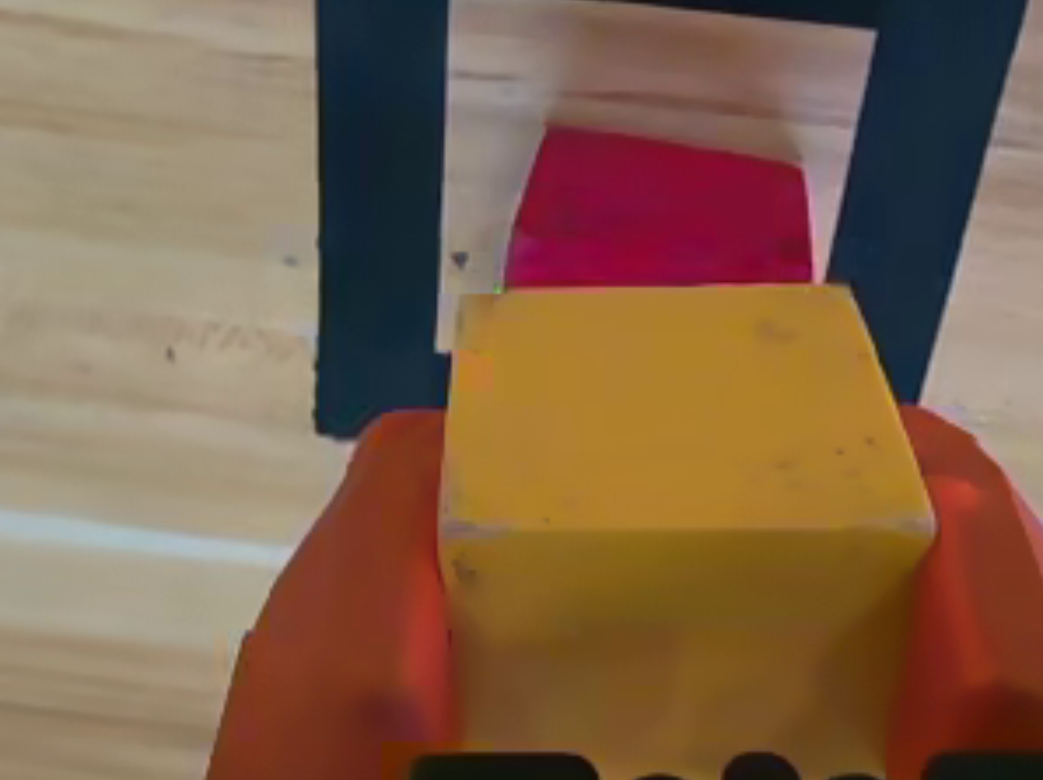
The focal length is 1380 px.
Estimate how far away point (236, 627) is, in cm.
26.8
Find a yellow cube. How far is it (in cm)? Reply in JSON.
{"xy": [687, 515], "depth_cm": 11.9}
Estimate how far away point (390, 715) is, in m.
0.102
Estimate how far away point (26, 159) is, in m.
0.219
